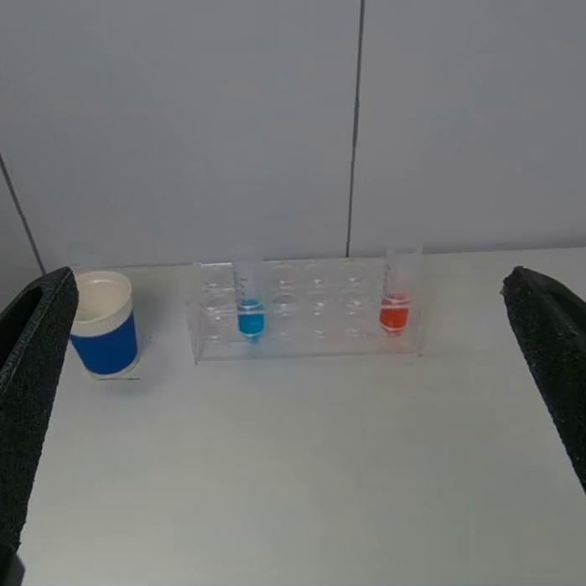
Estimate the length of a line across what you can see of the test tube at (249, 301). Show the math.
Real size ≈ 9.2 cm
Edges: (246, 253), (252, 341)
Apparent size = √((252 − 246)² + (341 − 253)²) = 88 px
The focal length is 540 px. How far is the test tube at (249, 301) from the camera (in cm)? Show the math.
Depth = focal length × real size ÷ apparent size = 540 × 9.2 ÷ 88 = 56.5 cm
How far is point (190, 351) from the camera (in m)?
0.595
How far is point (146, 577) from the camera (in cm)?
41.3
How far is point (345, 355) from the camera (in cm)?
57.2
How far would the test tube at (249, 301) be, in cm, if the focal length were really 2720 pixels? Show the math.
Depth = focal length × real size ÷ apparent size = 2720 × 9.2 ÷ 88 = 284.4 cm
